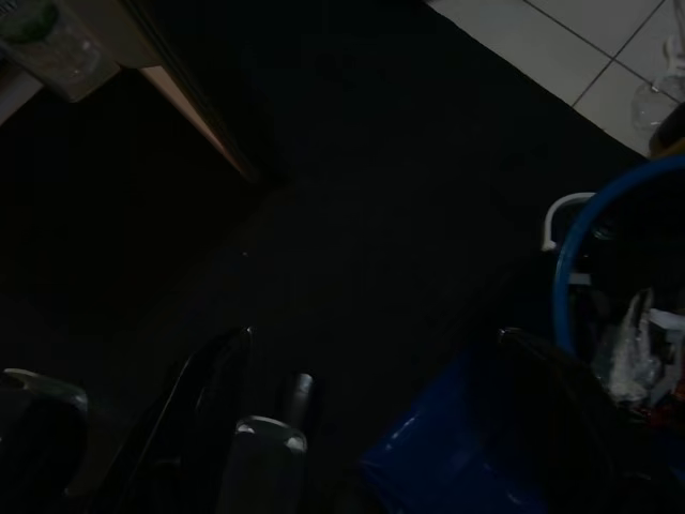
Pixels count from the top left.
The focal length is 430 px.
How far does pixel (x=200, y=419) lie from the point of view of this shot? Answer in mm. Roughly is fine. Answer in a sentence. I'd estimate 75 millimeters.
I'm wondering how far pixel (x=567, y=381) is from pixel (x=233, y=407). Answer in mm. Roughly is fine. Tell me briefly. 67 millimeters
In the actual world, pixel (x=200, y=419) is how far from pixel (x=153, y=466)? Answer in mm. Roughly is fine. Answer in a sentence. It's about 11 millimeters.
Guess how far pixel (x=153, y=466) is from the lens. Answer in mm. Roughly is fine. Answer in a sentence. The camera is 66 millimeters from pixel (x=153, y=466).
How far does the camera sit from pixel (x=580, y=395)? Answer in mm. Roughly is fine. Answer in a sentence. That's 78 millimeters.
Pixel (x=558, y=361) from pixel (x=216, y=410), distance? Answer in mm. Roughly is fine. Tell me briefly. Approximately 68 millimeters.
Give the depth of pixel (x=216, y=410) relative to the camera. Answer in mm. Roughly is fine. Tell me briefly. Depth: 82 millimeters.
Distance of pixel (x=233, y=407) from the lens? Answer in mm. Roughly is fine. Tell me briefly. 93 millimeters.
